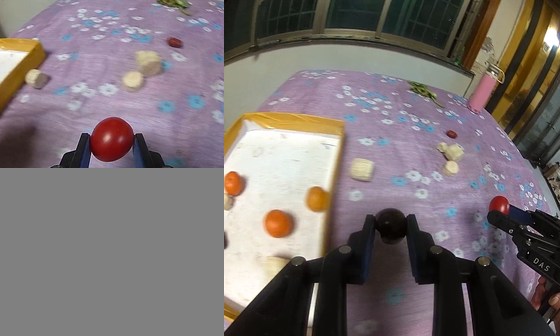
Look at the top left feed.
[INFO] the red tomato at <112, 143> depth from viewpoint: 4 in.
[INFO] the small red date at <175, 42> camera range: 11 in.
